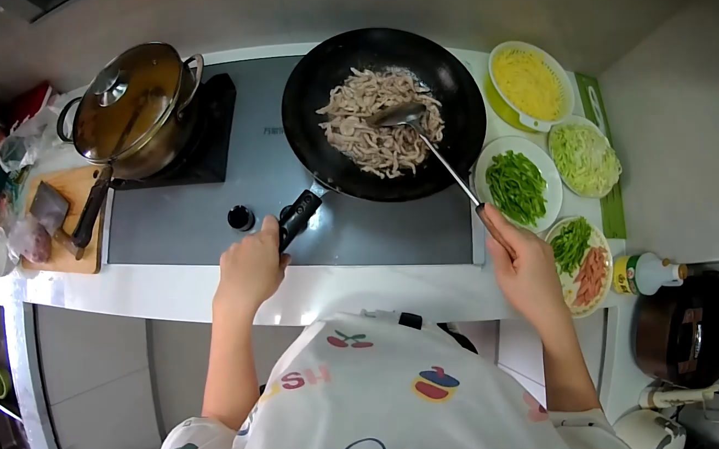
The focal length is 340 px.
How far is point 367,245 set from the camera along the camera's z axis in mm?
598

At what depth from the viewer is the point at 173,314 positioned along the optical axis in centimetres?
64.9

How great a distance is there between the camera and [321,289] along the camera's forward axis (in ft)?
1.975

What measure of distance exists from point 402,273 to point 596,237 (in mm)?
442

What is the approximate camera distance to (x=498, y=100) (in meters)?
0.622

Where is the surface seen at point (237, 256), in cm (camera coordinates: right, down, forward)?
(-14.3, 3.6, 37.7)

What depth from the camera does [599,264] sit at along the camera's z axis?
1.885 feet

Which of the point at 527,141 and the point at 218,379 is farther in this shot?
the point at 527,141

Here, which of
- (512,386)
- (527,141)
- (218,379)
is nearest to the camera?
(512,386)

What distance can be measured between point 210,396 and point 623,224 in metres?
0.888

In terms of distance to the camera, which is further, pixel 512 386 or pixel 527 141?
pixel 527 141

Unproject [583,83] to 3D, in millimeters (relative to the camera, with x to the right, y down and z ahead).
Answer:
(575, -383, 681)

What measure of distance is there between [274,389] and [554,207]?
1.980ft

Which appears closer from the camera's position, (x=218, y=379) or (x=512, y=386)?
(x=512, y=386)

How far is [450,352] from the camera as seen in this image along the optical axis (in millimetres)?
337

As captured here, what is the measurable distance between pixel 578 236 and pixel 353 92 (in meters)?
0.519

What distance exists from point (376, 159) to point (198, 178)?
0.330 m

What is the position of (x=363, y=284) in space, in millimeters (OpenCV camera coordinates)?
(7, 109, 604)

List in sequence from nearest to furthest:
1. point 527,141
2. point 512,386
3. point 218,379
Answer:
point 512,386
point 218,379
point 527,141

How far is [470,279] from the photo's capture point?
61.9cm

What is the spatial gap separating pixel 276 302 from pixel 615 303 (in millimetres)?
749

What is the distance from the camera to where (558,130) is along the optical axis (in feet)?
2.073

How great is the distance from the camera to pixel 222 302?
1.127 ft
